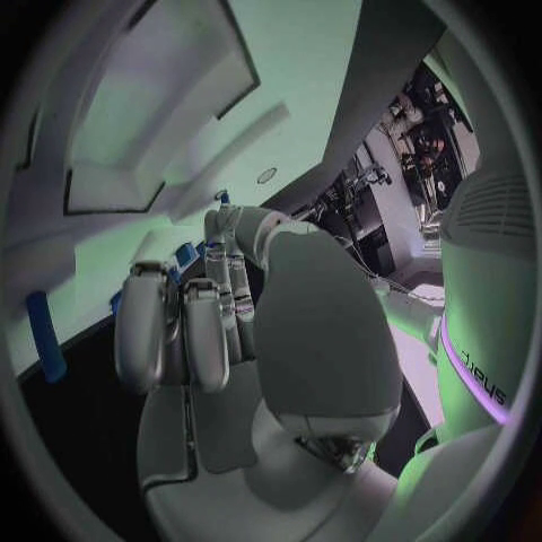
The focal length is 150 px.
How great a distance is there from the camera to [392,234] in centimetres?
221.8

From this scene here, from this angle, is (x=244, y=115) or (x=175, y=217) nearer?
(x=244, y=115)

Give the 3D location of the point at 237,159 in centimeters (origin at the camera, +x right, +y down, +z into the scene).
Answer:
(-2.0, -6.0, 9.1)

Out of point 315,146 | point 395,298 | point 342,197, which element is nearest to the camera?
point 315,146

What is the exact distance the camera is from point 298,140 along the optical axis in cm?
12.0

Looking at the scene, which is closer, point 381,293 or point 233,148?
point 233,148

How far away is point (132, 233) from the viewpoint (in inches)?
3.35

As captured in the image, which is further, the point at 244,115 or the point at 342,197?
the point at 342,197

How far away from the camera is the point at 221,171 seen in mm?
92

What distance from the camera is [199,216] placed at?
0.133m

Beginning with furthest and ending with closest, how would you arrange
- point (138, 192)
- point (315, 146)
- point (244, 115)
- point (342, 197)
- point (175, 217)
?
1. point (342, 197)
2. point (315, 146)
3. point (175, 217)
4. point (244, 115)
5. point (138, 192)

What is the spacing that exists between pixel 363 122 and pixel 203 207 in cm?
22.6

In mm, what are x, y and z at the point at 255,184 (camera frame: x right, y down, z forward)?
(-12, -72, 149)

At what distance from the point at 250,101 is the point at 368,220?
5.425 ft

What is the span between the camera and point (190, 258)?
0.535 ft

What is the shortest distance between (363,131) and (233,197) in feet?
0.751

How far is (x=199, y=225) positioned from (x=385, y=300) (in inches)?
20.49

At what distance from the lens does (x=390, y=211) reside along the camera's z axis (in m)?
2.116

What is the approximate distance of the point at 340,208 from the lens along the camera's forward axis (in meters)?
0.609

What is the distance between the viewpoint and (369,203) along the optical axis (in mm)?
1286

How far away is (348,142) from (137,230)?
297mm

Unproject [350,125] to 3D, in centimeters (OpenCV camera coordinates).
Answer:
(10.8, -15.0, 14.4)

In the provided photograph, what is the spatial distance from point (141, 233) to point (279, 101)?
0.122 meters
